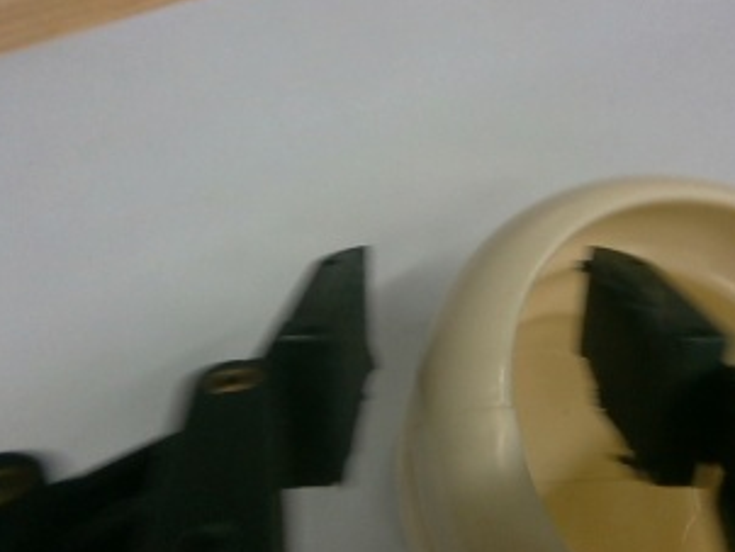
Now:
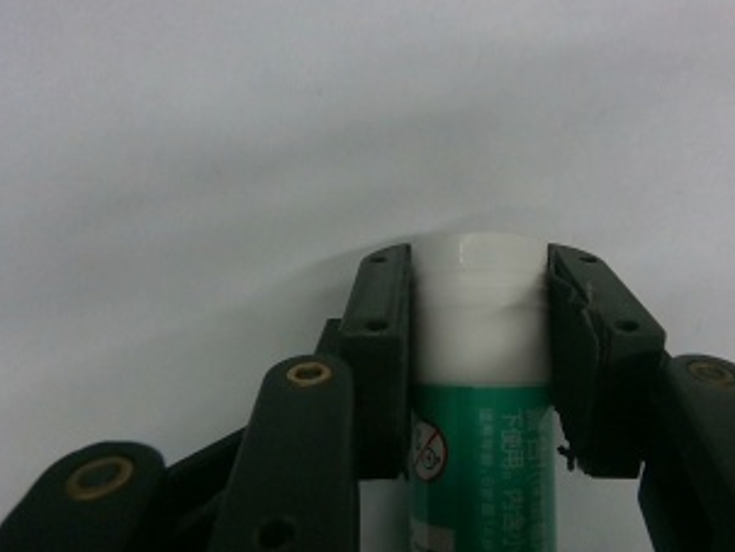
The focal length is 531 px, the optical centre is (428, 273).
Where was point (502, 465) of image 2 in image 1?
moved
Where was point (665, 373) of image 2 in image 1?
on the gripper
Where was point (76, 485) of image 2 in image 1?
on the gripper
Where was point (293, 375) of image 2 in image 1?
on the gripper
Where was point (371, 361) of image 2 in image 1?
on the gripper
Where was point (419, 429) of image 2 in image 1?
moved
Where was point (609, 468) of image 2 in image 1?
on the gripper
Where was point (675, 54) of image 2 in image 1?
out of view
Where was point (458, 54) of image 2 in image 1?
out of view
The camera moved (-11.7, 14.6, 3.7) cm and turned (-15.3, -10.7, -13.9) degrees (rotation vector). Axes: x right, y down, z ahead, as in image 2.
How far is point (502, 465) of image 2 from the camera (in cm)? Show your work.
Same point in image 1: it moved, so can't triangulate
Depth ≈ 8.5 cm
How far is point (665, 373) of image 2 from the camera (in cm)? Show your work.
Same point in image 1: it moves with the camera, so can't triangulate
Depth ≈ 7.3 cm
